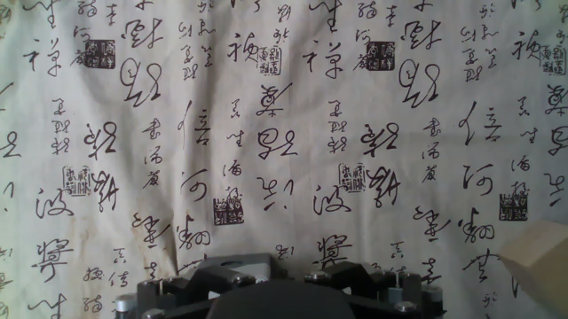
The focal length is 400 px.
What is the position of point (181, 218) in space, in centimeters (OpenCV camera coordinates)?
(-10.8, 6.5, 41.3)

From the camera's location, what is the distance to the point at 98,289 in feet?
1.353

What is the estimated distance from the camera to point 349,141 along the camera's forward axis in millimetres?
421

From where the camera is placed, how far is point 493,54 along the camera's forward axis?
426mm

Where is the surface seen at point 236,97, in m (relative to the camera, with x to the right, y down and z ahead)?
(-0.052, -0.061, 0.418)

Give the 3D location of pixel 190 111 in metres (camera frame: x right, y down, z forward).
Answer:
(-0.100, -0.046, 0.417)

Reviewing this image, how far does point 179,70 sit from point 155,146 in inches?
3.27

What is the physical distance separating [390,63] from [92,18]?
0.313 m

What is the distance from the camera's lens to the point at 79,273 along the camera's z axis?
16.23 inches

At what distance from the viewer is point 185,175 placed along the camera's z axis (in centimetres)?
41.4

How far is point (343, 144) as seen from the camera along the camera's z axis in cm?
42.1

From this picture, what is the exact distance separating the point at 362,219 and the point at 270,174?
0.108m

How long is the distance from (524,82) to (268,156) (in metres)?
0.282

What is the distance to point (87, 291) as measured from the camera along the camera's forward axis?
41.2 cm

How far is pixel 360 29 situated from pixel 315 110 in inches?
3.85

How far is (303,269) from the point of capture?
1.375ft

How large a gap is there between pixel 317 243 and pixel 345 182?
70 mm

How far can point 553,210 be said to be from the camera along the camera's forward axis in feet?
1.404
